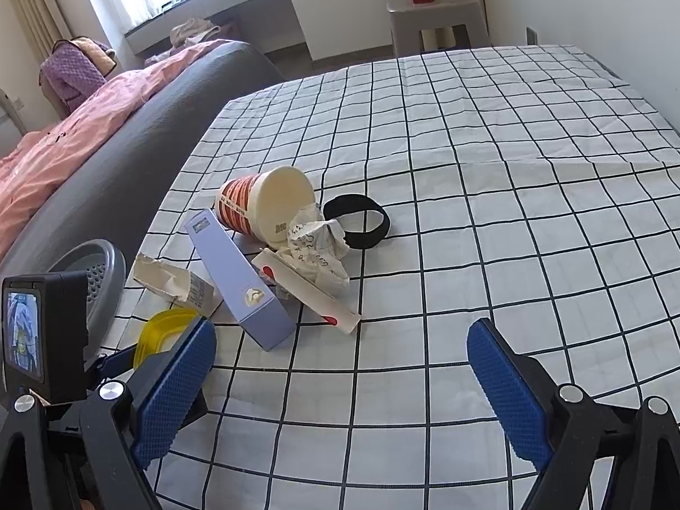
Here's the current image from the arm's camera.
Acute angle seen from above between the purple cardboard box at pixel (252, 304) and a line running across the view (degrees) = 53 degrees
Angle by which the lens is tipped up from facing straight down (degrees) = 43 degrees
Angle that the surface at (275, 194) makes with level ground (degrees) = 74 degrees
